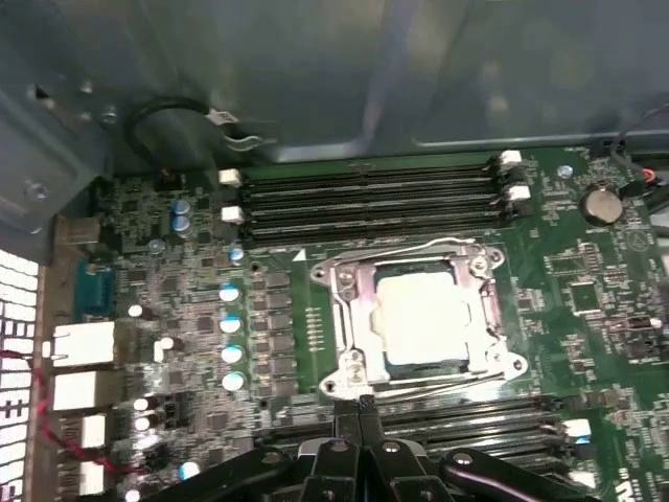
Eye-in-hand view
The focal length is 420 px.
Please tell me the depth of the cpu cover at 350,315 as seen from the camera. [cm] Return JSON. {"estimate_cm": 20.4}
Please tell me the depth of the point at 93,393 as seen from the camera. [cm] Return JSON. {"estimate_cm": 16.7}
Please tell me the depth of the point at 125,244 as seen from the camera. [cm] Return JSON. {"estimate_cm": 21.1}
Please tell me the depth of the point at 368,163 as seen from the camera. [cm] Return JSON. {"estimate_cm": 23.0}
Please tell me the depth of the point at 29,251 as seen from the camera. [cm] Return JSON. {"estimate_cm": 16.4}
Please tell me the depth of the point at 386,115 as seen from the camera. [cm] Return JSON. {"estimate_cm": 19.8}
